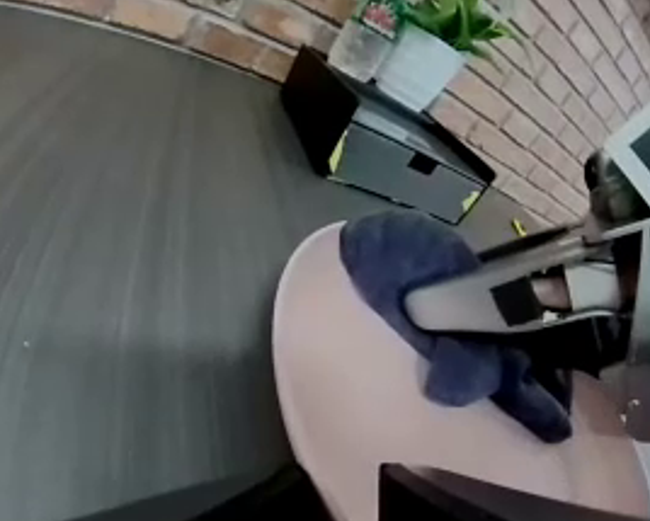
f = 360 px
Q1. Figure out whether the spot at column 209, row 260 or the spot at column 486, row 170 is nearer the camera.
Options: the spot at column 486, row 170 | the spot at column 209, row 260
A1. the spot at column 209, row 260

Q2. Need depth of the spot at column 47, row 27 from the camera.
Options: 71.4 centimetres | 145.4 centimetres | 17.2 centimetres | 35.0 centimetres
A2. 35.0 centimetres

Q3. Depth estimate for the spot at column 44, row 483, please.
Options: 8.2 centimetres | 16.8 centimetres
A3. 8.2 centimetres

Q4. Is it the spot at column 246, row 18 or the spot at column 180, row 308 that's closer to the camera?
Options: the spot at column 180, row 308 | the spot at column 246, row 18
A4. the spot at column 180, row 308

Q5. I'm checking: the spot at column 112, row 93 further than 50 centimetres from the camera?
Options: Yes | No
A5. No

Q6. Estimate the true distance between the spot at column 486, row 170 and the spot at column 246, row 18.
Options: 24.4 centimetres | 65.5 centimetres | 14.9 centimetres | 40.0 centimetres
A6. 40.0 centimetres

